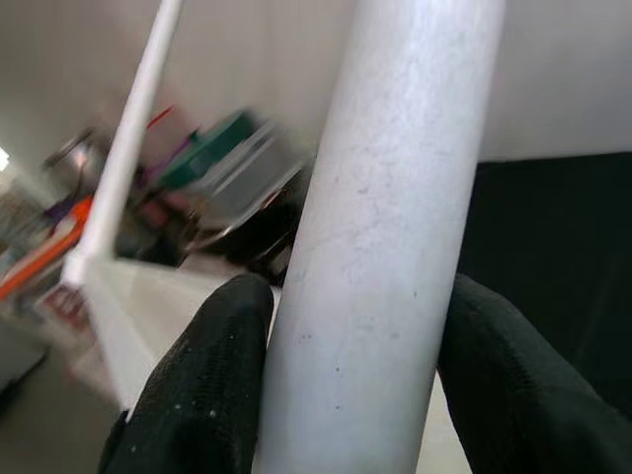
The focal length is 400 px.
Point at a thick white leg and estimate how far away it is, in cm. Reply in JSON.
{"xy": [386, 227], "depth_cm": 7.4}
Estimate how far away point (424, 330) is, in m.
0.075
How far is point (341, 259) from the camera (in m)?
0.075
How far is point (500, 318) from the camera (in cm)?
7.0
